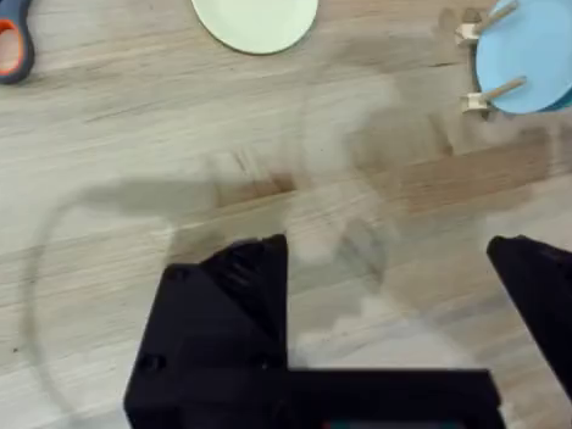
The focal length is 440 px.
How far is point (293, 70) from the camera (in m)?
0.405
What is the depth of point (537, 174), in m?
0.460
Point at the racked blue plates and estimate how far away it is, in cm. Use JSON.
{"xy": [548, 45], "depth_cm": 36.9}
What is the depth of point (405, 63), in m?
0.430
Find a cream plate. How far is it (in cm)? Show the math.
Location: (256, 16)
Edges: (200, 22), (312, 22)
Span in pixels = 312 − 200 = 112 px
Physical span ≈ 10.0 cm
Depth = focal length × physical span / span in pixels = 440 × 10.0 / 112 = 39.3 cm
